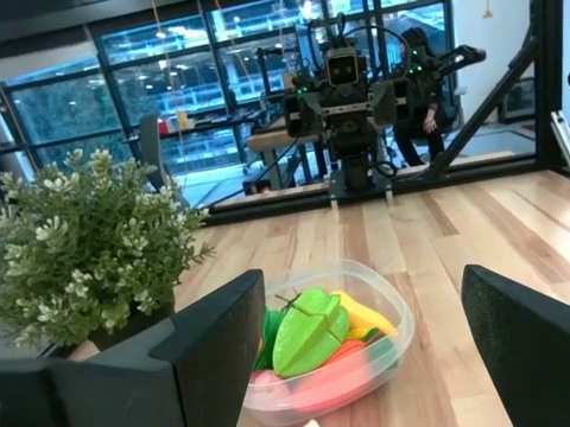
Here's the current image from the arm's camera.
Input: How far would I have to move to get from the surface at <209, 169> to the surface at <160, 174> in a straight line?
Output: 146.2 centimetres
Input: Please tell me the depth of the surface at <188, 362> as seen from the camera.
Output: 6.4 centimetres
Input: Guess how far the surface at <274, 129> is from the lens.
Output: 210.0 centimetres
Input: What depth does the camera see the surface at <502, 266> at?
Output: 43.0 centimetres
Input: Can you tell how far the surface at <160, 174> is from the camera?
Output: 279.2 centimetres
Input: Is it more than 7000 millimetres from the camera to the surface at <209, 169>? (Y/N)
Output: N
